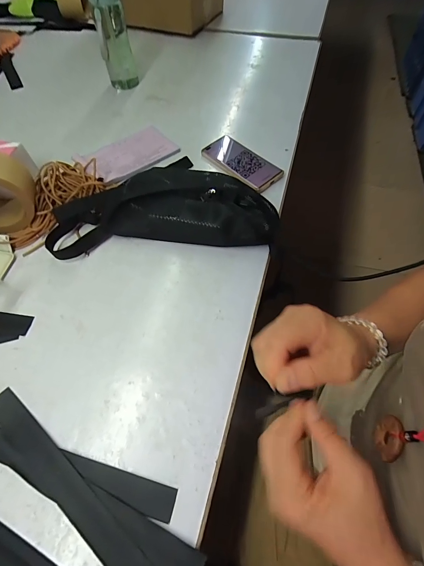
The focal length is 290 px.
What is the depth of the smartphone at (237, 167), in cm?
58.2
